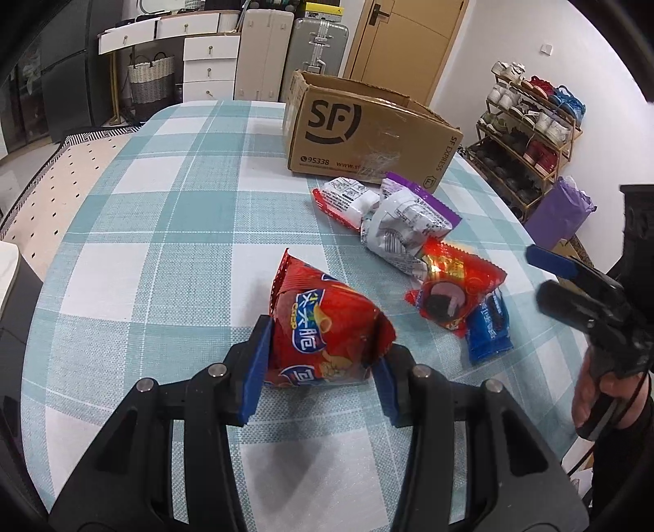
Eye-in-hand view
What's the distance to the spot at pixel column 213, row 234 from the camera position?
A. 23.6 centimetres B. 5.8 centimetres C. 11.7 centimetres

A. 23.6 centimetres

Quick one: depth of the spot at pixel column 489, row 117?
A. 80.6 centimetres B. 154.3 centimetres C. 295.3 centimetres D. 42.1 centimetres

B. 154.3 centimetres

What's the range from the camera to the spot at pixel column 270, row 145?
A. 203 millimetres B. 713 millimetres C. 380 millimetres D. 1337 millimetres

C. 380 millimetres

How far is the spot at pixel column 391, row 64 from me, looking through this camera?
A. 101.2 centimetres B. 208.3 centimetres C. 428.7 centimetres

B. 208.3 centimetres

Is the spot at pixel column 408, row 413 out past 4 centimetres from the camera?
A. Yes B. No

A. Yes

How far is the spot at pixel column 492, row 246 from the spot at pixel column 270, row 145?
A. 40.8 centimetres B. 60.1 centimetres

A. 40.8 centimetres

